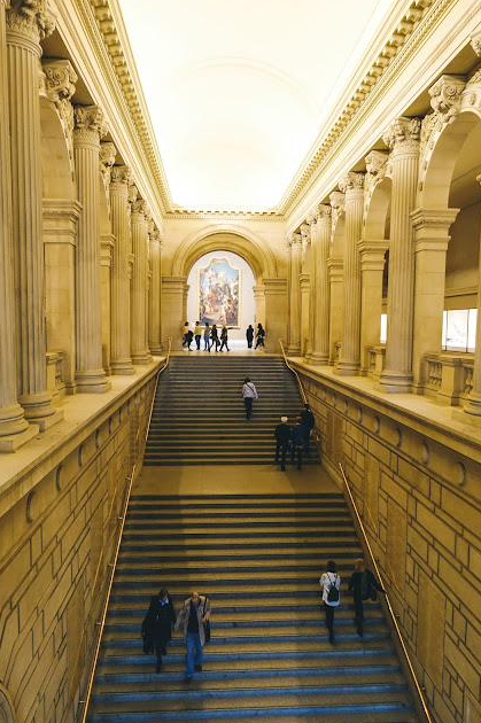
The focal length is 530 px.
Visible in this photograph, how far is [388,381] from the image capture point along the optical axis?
9.42 meters

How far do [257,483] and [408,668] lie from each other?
532 cm

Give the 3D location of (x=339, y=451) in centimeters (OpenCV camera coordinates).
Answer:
(230, 210, 1236)

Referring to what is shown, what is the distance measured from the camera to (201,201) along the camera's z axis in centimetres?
2425

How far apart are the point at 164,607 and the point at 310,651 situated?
240cm

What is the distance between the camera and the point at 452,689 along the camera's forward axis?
633 cm

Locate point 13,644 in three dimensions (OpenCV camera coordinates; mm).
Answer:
(-1949, 2426, 4545)

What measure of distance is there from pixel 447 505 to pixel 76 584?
4828 mm

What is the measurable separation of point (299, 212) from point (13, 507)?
57.9 ft

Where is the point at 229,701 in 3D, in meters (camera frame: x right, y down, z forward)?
(-0.16, 4.75, 7.40)

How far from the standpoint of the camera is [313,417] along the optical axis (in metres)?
14.6

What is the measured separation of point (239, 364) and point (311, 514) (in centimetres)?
841

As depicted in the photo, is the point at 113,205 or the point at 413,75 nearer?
the point at 413,75

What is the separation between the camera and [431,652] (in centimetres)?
701

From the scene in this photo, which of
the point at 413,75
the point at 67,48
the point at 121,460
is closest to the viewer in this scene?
the point at 67,48

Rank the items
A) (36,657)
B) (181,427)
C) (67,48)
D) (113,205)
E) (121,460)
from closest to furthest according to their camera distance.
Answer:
(36,657) < (67,48) < (121,460) < (113,205) < (181,427)

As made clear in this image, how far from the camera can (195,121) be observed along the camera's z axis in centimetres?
1823

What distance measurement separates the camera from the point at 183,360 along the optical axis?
19342 mm

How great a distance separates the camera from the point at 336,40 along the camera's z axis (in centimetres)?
1254

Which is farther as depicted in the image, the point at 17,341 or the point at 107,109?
the point at 107,109

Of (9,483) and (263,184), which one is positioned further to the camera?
(263,184)

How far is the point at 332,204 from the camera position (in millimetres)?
14925

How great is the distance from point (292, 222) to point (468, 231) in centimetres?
750
